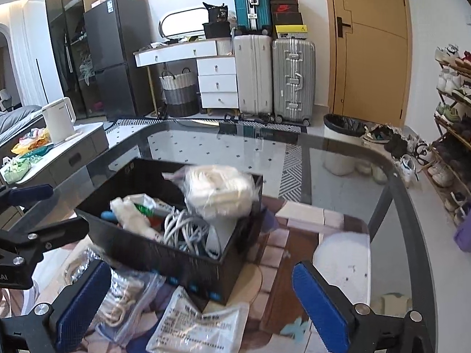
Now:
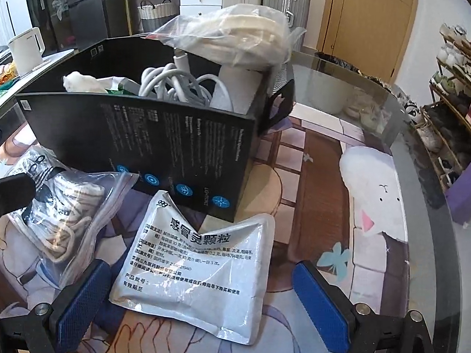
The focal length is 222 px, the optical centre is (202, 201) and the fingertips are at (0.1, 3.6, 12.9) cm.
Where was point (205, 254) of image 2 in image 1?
[205, 325]
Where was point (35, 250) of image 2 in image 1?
[96, 316]
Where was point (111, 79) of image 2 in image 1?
[142, 197]
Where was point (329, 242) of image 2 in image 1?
[292, 317]
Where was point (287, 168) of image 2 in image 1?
[268, 266]
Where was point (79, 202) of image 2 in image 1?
[127, 291]
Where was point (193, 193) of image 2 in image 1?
[198, 290]
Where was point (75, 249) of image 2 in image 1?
[125, 319]
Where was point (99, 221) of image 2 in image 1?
[141, 304]
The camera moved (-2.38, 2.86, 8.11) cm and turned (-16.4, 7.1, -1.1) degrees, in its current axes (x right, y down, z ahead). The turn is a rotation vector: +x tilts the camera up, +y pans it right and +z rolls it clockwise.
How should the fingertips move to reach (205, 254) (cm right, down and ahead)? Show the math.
In image 1: (205, 325)
Lens distortion: significant, but it mostly cancels in the depth
With the camera's turn undone = (205, 325) rotated by (16.4, -7.1, 1.1) degrees = (177, 252)
Shift in x = 177 - 205 = -28 px
Pixels from centre = 177 - 202 = -25 px
Depth = (focal length * move right - pixels from centre * move ahead) / shift = (222 * (-2.38) - (-25) * 8.11) / (-28) = (-528.36 - (-202.75)) / (-28) = -325.61 / (-28) = 11.6 cm
Right of the camera = (x - centre x) * depth / focal length = (205 - 202) * 11.6 / 222 = 0.2 cm
Down from the camera = (y - centre y) * depth / focal length = (254 - 201) * 11.6 / 222 = 2.8 cm
From the fingertips = (right, down, depth) - fingertips = (0.2, 2.8, 11.6) - (0.1, 3.6, 12.9) = (0.1, -0.8, -1.3) cm
Between the fingers? maybe
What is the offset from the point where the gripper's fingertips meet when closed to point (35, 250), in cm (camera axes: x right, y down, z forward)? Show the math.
In image 1: (96, 316)
Lens distortion: too large to triangulate
Estimated depth: about 11.9 cm
Right of the camera: about -11.7 cm
Down from the camera: about 3.4 cm
From the fingertips = (right, down, depth) - fingertips = (-11.7, 3.4, 11.9) - (0.1, 3.6, 12.9) = (-11.8, -0.2, -1.0) cm
Between the fingers? no
